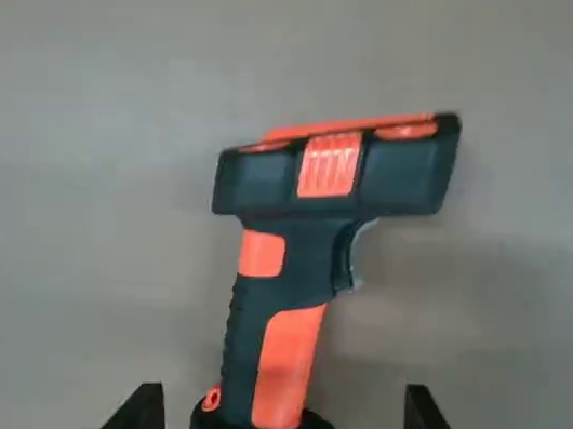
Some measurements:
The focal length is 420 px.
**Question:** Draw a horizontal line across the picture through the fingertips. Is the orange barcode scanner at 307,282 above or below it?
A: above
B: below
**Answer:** A

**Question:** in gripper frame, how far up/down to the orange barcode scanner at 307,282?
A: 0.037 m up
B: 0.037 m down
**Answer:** A

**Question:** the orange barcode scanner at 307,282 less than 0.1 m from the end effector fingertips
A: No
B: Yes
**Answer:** B

